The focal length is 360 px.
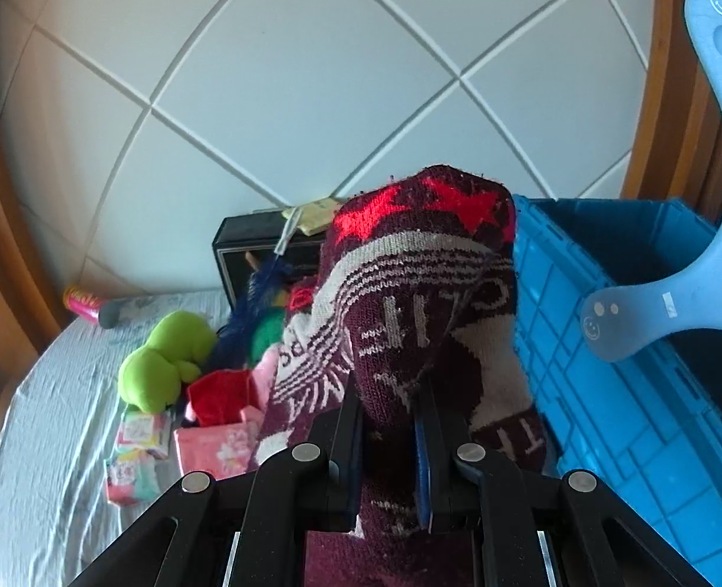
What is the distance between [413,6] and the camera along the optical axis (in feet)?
1.618

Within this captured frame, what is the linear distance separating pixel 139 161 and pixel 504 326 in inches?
30.21

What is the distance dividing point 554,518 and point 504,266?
0.358ft

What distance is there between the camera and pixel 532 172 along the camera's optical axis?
0.717 meters

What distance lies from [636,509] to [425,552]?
12.03 inches

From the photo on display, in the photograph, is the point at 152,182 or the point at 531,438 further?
the point at 152,182

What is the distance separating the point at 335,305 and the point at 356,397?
0.100ft

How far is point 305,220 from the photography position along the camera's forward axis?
0.643 metres

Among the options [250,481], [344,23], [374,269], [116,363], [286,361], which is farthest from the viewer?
[116,363]

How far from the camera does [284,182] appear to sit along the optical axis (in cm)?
69.7

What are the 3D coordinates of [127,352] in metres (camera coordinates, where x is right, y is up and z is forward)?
(-0.508, -0.128, 0.661)

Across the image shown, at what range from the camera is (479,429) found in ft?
0.404

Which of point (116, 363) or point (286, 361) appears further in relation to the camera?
point (116, 363)

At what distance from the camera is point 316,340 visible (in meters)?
0.133

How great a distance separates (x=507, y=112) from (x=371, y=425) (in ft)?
2.387

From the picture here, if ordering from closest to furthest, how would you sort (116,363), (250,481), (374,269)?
(250,481) < (374,269) < (116,363)

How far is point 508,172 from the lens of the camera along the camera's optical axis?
2.344 ft

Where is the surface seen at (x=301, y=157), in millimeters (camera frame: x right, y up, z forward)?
(-119, 263, 667)

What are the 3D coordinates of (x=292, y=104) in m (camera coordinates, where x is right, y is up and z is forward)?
(-0.132, 0.346, 0.599)

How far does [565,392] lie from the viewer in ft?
1.184

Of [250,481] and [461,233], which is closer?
[250,481]

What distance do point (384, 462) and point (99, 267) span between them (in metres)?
0.962

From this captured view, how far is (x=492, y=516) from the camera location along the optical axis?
5.8 cm
